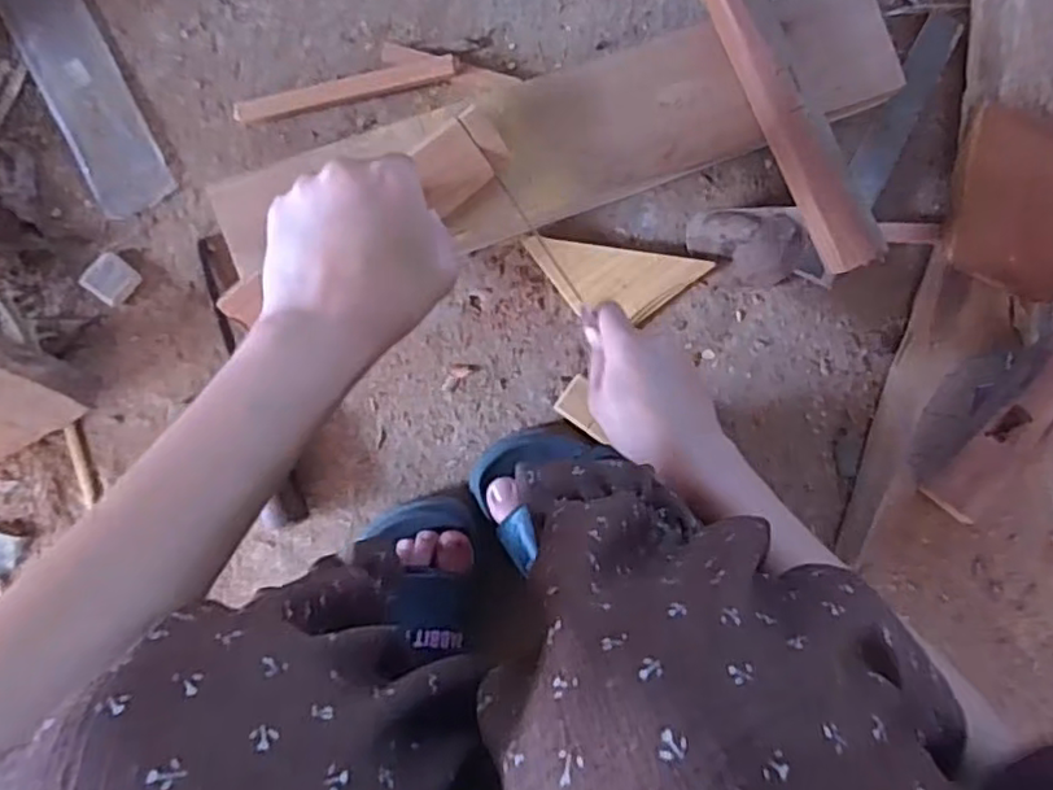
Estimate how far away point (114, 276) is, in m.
0.577
